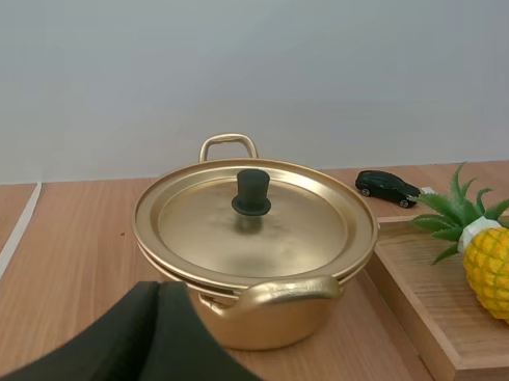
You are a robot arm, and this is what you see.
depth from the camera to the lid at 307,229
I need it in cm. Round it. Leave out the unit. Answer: 27
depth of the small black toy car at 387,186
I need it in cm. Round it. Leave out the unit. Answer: 43
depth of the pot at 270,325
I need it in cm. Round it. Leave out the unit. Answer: 25
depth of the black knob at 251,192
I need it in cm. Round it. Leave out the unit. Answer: 28
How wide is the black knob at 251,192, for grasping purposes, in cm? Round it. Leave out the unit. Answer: 2
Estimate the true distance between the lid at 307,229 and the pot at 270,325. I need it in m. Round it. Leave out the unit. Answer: 0.07
